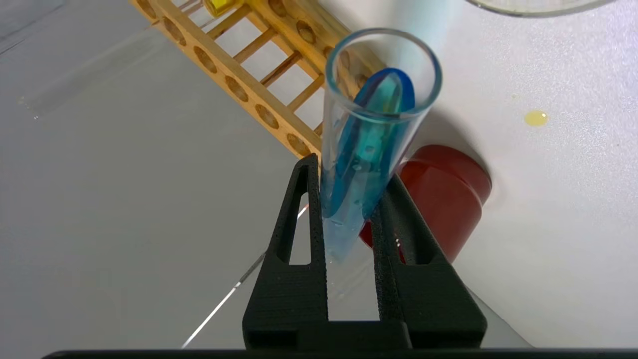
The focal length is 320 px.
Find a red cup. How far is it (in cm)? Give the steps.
Pixel: (446, 180)
Edges: (426, 145), (474, 228)
Size in pixels = sqrt((474 - 426)**2 + (228 - 145)**2) = 96 px
Real size ~ 7.4 cm
Depth = focal length * real size / size in pixels = 320 * 7.4 / 96 = 24.7 cm
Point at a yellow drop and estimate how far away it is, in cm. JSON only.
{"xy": [537, 117], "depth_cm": 18.7}
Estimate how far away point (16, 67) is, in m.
0.381
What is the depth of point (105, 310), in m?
0.358
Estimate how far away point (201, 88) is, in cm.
42.9
